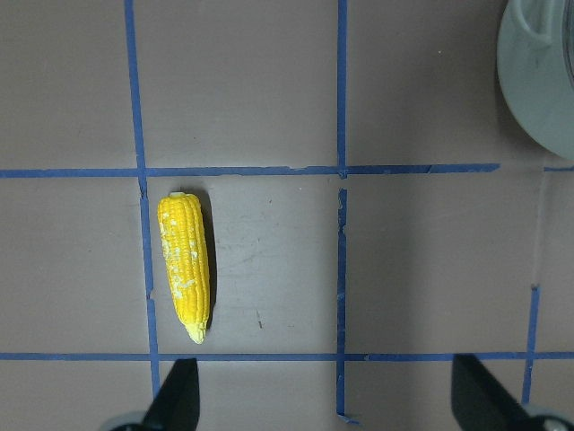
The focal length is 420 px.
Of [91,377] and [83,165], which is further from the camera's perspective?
[91,377]

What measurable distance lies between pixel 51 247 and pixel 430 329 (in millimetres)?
482

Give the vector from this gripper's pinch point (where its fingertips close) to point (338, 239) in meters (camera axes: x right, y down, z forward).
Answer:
(0.047, -0.031, 0.345)

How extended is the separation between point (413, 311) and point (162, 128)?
0.376 meters

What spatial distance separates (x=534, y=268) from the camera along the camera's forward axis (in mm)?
507

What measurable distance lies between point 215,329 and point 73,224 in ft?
0.713

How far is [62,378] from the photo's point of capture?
0.544 metres

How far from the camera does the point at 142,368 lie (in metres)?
0.540

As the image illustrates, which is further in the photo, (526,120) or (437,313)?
(437,313)

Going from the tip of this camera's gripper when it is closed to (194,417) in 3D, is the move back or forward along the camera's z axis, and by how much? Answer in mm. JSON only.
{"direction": "back", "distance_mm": 22}

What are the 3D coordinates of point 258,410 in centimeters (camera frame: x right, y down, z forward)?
(-4.0, 25.4, 54.7)

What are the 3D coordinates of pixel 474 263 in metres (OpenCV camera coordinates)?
(0.226, 0.056, 0.507)

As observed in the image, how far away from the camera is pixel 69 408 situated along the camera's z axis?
1.809ft

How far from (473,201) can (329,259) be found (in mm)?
185

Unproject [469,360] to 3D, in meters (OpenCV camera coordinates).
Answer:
(0.059, 0.047, 0.137)

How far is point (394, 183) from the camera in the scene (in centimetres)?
49.2

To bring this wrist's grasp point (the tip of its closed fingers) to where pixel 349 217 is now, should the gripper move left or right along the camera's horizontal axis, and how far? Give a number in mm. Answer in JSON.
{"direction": "right", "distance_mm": 60}

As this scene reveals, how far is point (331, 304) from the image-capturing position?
520mm

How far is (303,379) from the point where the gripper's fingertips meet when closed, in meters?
0.407

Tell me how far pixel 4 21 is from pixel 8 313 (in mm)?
352

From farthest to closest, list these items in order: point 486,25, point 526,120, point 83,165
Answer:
point 83,165
point 486,25
point 526,120

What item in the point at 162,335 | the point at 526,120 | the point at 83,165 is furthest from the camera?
the point at 162,335

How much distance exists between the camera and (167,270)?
0.478 metres

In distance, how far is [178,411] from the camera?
0.121 m

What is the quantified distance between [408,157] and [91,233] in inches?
15.44

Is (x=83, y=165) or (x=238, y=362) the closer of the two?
(x=83, y=165)

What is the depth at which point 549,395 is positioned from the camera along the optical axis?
1.757ft
